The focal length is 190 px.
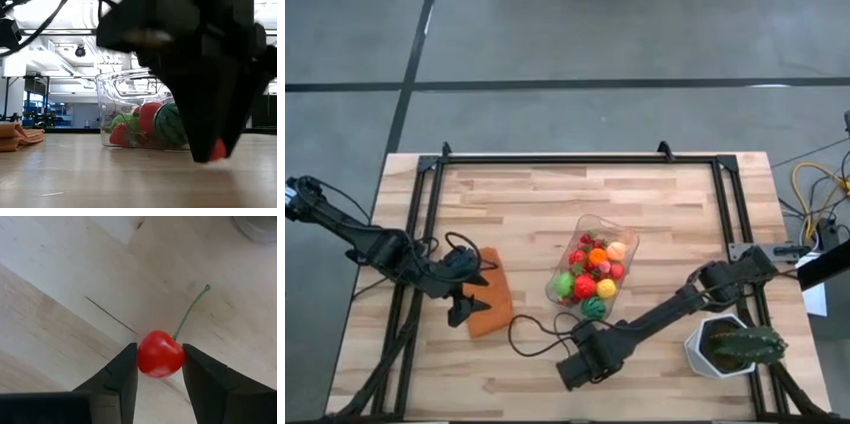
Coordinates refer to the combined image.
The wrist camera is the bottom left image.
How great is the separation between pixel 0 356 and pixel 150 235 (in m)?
0.111

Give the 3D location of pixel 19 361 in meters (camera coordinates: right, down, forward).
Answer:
(-0.071, 0.025, 0.115)

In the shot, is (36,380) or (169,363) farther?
(36,380)

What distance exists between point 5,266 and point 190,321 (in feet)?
0.342

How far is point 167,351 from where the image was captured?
0.093 metres

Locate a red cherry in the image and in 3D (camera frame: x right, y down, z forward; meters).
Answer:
(160, 353), at (0.011, 0.017, 0.092)

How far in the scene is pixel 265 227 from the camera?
9.4 centimetres

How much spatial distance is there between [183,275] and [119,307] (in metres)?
0.039

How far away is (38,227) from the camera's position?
3.76 inches

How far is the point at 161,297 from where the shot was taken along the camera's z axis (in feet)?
0.343

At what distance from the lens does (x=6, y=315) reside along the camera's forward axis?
0.352 ft

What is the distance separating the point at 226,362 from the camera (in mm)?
115

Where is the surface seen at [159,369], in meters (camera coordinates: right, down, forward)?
(0.011, 0.024, 0.093)

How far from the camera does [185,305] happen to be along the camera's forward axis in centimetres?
10.6

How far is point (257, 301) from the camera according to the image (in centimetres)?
10.5

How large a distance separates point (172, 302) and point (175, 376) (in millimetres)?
48

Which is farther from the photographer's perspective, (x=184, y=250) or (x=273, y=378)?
(x=273, y=378)
